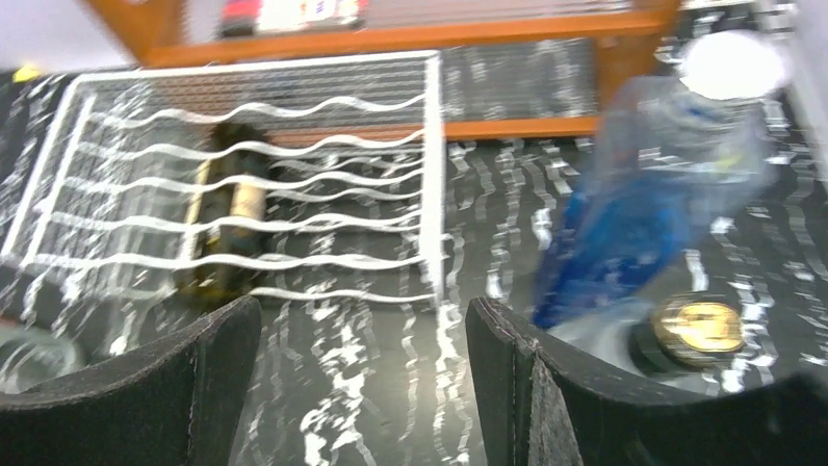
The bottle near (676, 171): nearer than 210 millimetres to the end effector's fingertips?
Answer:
yes
